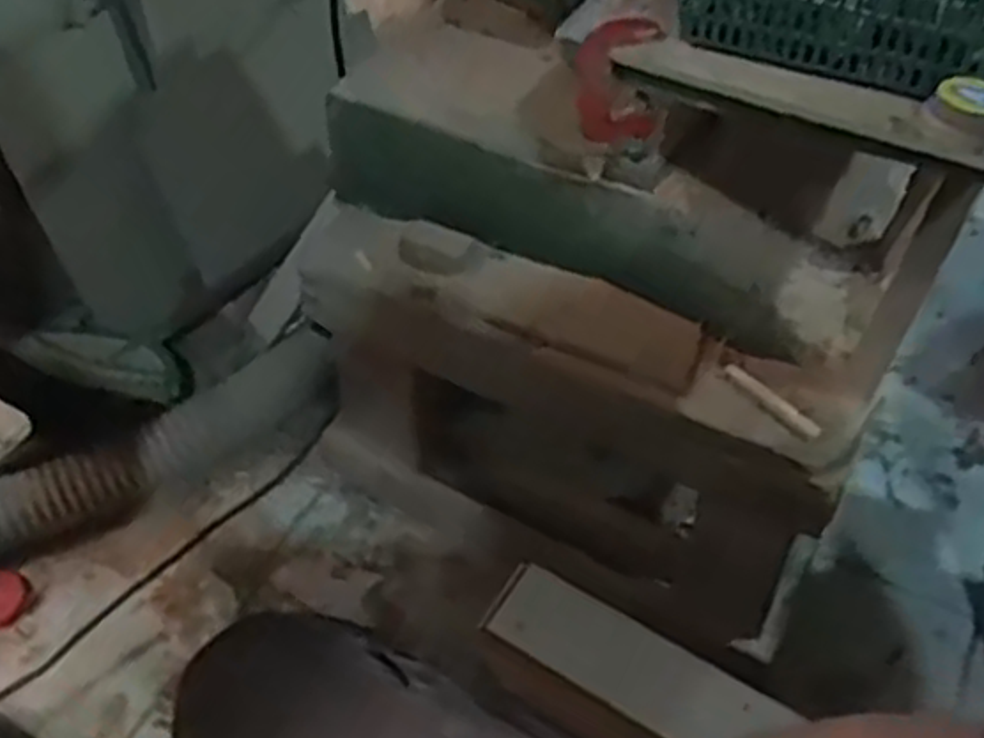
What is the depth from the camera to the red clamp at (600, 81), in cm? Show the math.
Edges: (617, 17), (617, 146)
Real size parallel to the image plane ≈ 7.5 cm
Size in pixels = 146 − 17 = 129 px
Focal length ≈ 1080 px
Distance from the camera = focal length × real size ÷ size in pixels = 1080 × 7.5 ÷ 129 = 62.8 cm
